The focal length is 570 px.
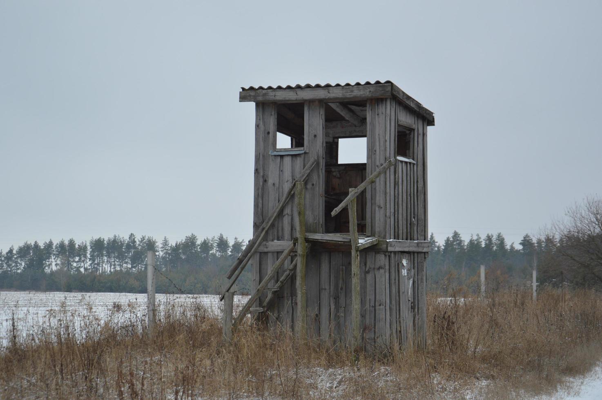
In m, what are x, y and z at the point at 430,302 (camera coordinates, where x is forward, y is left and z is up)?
(17.14, -3.92, -3.10)

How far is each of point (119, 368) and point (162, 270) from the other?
59.3 metres

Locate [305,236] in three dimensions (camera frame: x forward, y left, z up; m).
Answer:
(11.12, -0.08, -0.72)

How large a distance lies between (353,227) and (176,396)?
4.82 m

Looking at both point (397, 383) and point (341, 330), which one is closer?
point (397, 383)

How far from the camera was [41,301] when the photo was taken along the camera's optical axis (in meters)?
19.1

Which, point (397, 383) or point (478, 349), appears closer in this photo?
point (397, 383)

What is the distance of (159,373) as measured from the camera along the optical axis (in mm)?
7695

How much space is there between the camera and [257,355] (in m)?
9.46

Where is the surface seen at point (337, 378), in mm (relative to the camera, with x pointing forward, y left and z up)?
(9109, -582, -2877)

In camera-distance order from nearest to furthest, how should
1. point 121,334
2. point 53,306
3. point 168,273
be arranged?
point 121,334, point 53,306, point 168,273

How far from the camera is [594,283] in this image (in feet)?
94.9

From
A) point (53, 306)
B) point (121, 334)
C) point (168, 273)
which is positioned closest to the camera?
point (121, 334)

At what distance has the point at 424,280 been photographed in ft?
42.0

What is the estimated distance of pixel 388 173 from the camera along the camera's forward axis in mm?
11555

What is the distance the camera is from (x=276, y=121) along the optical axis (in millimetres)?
12086

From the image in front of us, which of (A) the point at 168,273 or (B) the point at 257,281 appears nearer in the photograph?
(B) the point at 257,281

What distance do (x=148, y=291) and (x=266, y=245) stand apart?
2693 mm

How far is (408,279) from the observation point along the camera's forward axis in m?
12.0

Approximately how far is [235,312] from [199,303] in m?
0.96

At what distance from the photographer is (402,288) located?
38.3 feet

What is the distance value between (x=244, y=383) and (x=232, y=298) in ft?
8.63

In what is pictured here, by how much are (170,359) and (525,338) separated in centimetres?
787
